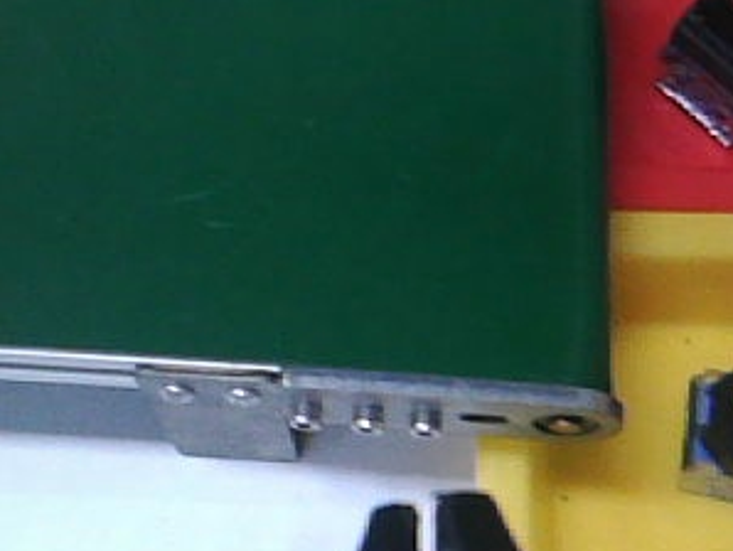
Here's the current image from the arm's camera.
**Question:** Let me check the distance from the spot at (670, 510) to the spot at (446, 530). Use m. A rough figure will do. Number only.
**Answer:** 0.25

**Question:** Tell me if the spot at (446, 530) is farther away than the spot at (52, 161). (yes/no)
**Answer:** No

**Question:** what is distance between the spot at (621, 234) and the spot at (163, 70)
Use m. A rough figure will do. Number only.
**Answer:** 0.13

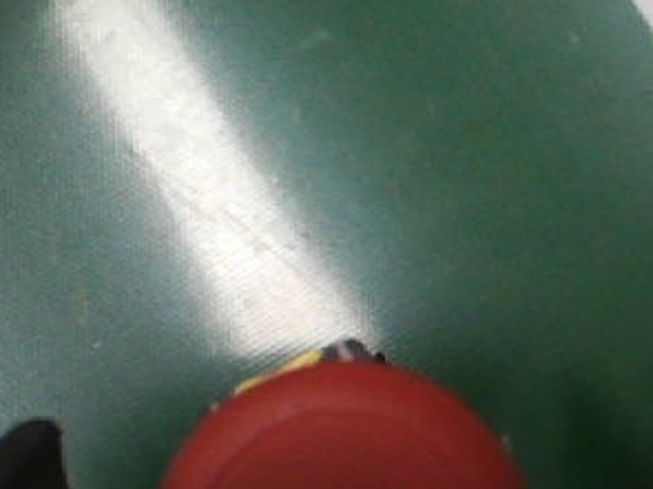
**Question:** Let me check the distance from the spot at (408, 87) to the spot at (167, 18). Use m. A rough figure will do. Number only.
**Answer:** 0.04

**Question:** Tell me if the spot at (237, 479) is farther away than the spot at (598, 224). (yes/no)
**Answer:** No

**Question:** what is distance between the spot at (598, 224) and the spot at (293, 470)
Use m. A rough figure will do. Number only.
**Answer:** 0.09

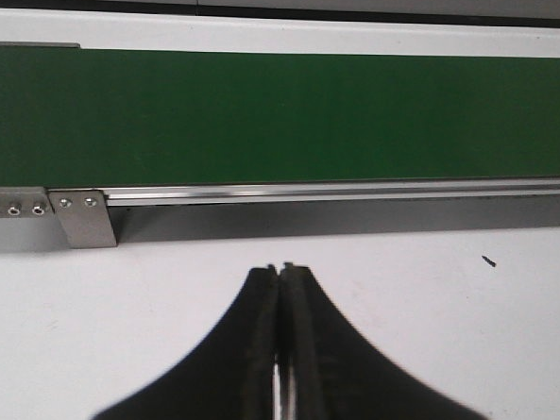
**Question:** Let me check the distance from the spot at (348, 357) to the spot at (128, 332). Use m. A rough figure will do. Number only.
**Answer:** 0.28

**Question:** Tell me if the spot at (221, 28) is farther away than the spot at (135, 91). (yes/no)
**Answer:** Yes

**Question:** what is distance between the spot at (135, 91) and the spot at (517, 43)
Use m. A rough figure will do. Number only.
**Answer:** 0.49

